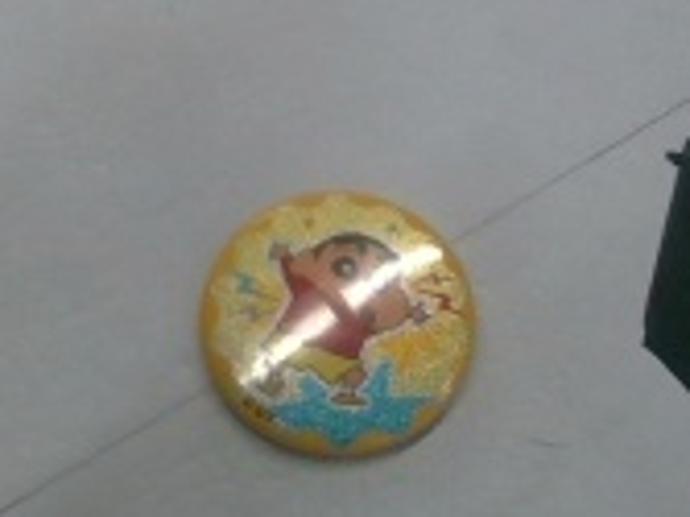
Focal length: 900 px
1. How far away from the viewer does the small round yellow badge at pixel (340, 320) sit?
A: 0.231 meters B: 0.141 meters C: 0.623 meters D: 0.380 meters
B
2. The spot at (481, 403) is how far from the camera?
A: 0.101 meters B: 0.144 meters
B
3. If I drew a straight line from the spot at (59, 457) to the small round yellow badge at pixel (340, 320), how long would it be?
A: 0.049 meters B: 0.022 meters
A
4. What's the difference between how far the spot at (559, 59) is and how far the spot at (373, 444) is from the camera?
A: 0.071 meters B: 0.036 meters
B
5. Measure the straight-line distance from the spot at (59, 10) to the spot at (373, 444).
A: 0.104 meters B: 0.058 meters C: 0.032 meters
A
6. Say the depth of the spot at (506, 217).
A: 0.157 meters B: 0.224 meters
A
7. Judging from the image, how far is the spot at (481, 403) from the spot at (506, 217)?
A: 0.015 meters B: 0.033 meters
B
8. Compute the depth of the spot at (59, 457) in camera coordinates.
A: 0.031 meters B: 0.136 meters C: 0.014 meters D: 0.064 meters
B
